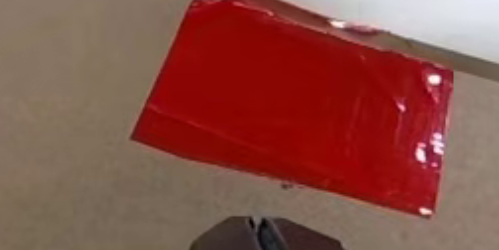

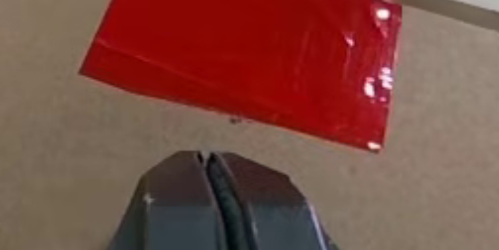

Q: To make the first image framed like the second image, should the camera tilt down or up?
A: down
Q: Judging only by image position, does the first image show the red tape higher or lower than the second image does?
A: lower
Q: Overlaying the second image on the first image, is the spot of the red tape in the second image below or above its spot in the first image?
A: above
